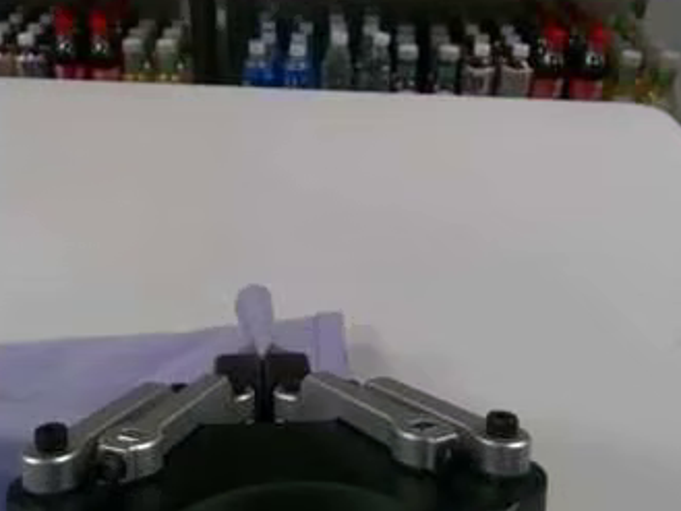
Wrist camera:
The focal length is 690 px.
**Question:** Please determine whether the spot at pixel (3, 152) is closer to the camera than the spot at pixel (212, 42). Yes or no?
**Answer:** yes

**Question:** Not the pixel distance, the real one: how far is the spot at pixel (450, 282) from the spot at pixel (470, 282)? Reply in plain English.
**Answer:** Taking depth into account, the spot at pixel (450, 282) and the spot at pixel (470, 282) are 1.1 cm apart.

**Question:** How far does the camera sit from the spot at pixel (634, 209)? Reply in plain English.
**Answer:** The z-distance from the camera to the spot at pixel (634, 209) is 45.7 cm.

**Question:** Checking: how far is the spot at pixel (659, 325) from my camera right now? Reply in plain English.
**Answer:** The scene depth at the spot at pixel (659, 325) is 36.0 cm.

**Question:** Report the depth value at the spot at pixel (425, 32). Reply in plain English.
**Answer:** Seen from the camera, the spot at pixel (425, 32) lies at a depth of 153.1 cm.

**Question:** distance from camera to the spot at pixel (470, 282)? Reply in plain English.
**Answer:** The scene depth at the spot at pixel (470, 282) is 38.3 cm.

